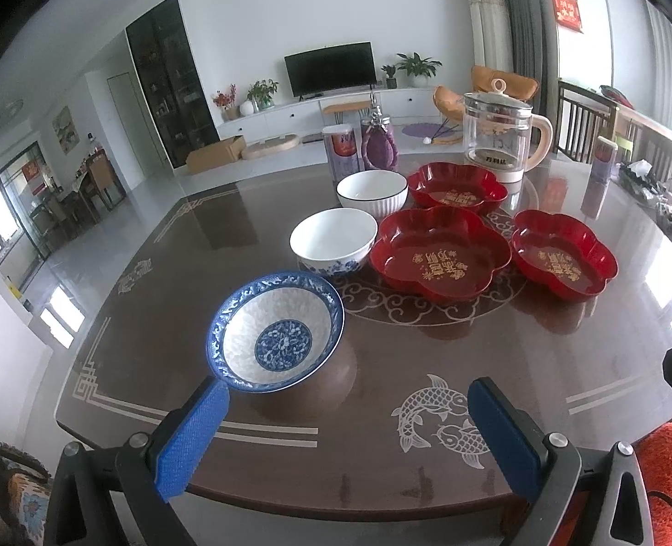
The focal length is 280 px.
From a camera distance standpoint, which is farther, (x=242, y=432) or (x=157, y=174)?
(x=157, y=174)

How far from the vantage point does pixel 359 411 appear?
0.794ft

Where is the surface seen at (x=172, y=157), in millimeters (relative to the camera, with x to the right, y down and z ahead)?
(-2047, -1487, 2910)

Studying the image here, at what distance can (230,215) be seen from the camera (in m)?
0.588

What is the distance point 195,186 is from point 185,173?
72.0cm

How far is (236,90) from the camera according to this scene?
2.498 metres

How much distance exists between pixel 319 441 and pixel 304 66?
3103 millimetres

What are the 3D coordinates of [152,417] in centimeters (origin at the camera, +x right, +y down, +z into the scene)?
(-23.1, 17.2, 26.1)

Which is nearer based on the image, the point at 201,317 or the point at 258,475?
the point at 258,475

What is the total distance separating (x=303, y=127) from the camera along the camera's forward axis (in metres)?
2.668

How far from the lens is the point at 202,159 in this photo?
8.565ft

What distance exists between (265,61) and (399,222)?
117.86 inches

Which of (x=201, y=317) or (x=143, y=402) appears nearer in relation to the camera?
(x=143, y=402)

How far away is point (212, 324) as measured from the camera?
0.293m

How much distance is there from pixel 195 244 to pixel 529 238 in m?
0.608

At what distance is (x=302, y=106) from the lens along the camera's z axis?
2521 mm

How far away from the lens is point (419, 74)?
2.253 metres

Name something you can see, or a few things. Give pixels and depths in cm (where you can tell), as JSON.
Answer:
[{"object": "can", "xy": [343, 152], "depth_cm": 53.0}, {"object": "dark table", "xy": [435, 363], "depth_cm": 26.2}, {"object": "glass kettle", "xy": [499, 134]}, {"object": "blue-patterned bowl", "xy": [276, 333], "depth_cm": 31.8}, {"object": "white ribbed bowl", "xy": [373, 193]}, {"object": "purple jar", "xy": [380, 143], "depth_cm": 51.1}]
